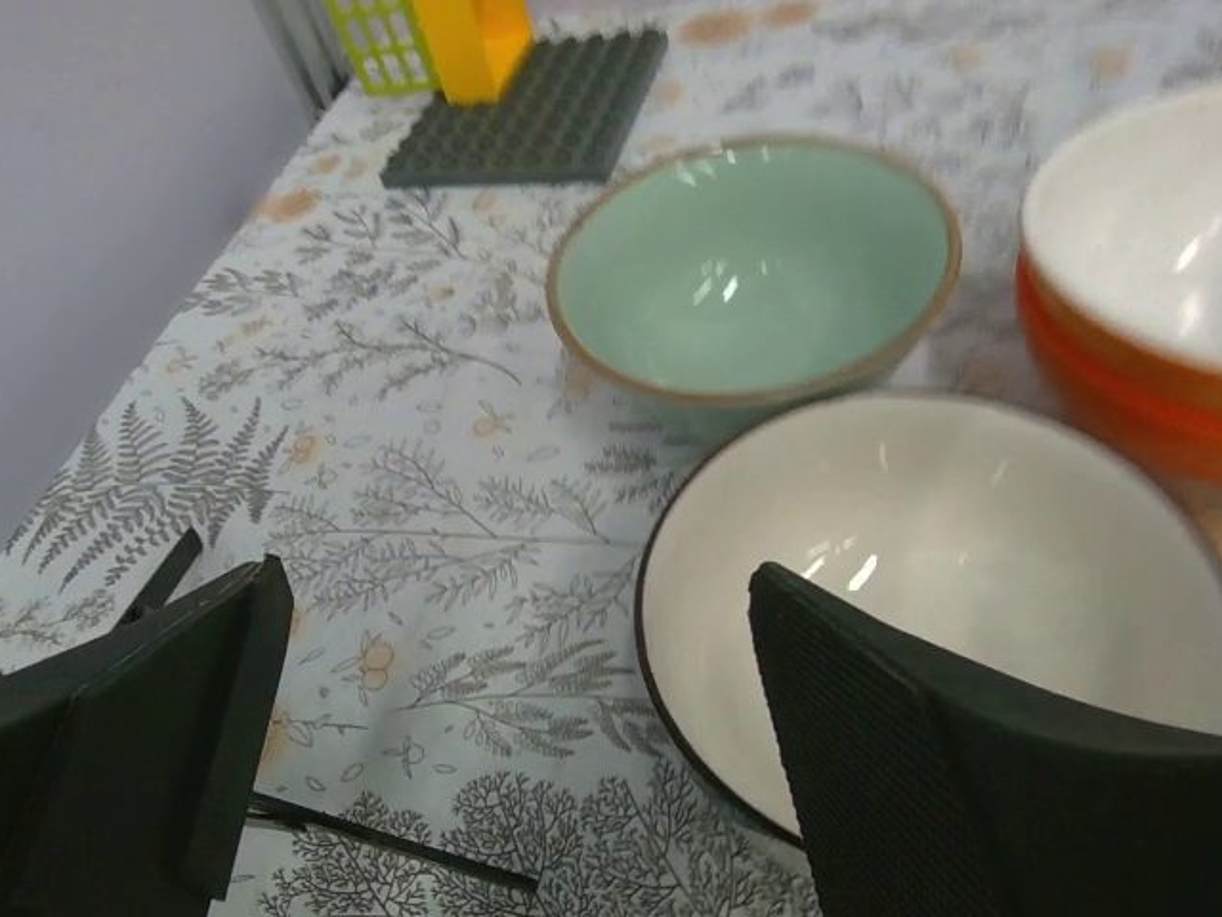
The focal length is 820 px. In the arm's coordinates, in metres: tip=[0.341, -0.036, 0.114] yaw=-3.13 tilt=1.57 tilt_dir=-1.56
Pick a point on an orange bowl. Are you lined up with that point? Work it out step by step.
Orange bowl: pixel (1192, 444)
Going straight down, the gripper lands at: (607, 768)
Gap right in the picture ≈ 0.148 m
Gap up in the picture ≈ 0.042 m
Picture right, in the arm's axes = (cos(yaw), sin(yaw)) = (cos(-3.13), sin(-3.13)) = (-1.000, -0.012)
Picture up, in the arm's axes = (-sin(yaw), cos(yaw)) = (0.012, -1.000)
Move = gap right × picture right + gap up × picture up = 0.148 × (-1.000, -0.012) + 0.042 × (0.012, -1.000) = (-0.147, -0.044) m
New position = tip + move = (0.341, -0.036) + (-0.147, -0.044) = (0.194, -0.080) m
Length of the move = √((-0.147)² + (-0.044)²) = 0.153 m
Lined up (within 0.02 m)? 0.153 ≥ 0.02, so no
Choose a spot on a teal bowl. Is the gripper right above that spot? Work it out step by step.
Teal bowl: pixel (755, 272)
Going straight down, the gripper lands at: (607, 768)
Gap right in the picture ≈ 0.067 m
Gap up in the picture ≈ 0.152 m
Picture right, in the arm's axes = (cos(yaw), sin(yaw)) = (cos(-3.13), sin(-3.13)) = (-1.000, -0.012)
Picture up, in the arm's axes = (-sin(yaw), cos(yaw)) = (0.012, -1.000)
Move = gap right × picture right + gap up × picture up = 0.067 × (-1.000, -0.012) + 0.152 × (0.012, -1.000) = (-0.065, -0.153) m
New position = tip + move = (0.341, -0.036) + (-0.065, -0.153) = (0.276, -0.189) m
Length of the move = √((-0.065)² + (-0.153)²) = 0.166 m
Lined up (within 0.02 m)? 0.166 ≥ 0.02, so no
